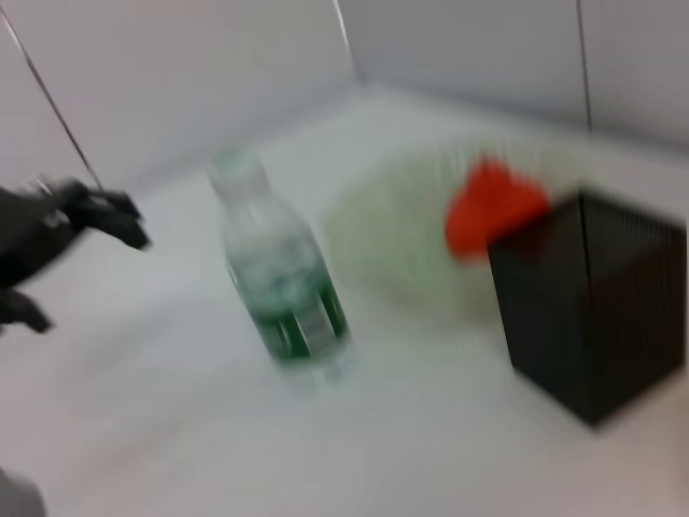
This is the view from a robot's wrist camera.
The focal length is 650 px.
**Please tell me the depth of the bottle at column 285, row 280 as seen from the camera. [centimeters]**
39.3cm

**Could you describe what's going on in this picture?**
A clear bottle with a green label stands on a white surface, near a pale green round item with a bright red object on it. A black box sits at the right, and dark gripper fingers reach in from the left. Pale panels form the background.

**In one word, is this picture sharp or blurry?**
Blurry

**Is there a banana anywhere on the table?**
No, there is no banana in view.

